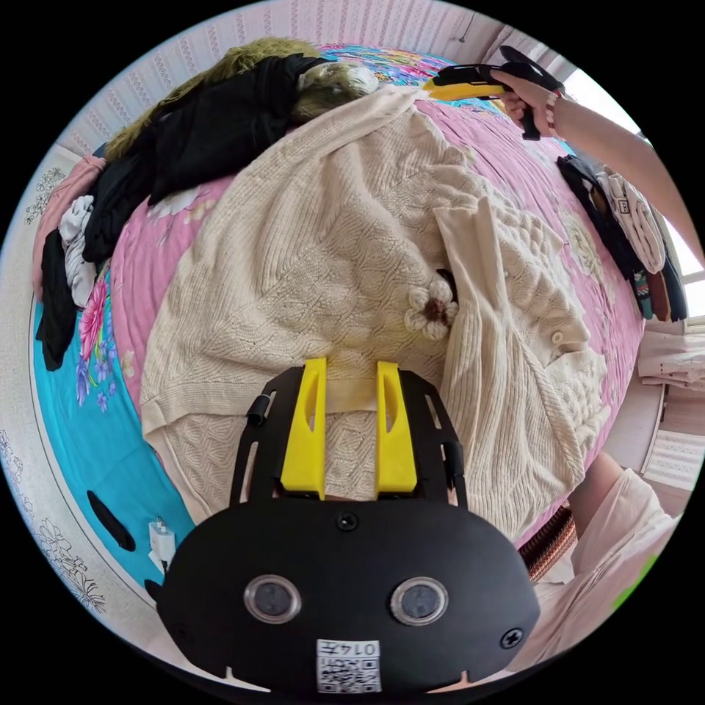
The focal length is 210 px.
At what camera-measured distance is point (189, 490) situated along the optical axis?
0.160m

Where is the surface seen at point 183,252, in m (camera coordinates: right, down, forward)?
(-0.193, -0.120, 0.165)

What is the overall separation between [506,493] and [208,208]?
0.475m

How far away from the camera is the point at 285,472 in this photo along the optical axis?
6.3 cm

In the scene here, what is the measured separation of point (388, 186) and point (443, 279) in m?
0.130

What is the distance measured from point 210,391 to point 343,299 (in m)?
0.145

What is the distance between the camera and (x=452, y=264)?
0.160m

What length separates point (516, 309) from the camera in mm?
186

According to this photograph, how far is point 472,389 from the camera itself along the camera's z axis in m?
0.157

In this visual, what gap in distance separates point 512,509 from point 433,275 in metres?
0.256

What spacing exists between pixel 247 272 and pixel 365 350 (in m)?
0.126

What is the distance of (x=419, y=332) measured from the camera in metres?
0.164

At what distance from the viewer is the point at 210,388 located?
0.159 m

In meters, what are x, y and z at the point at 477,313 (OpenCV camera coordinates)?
(0.100, -0.037, 0.148)

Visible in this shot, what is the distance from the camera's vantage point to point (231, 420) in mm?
165

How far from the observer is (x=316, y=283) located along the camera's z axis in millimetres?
168

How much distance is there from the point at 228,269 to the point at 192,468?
20.8cm

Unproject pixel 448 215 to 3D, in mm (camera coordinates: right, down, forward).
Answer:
(96, -147, 168)
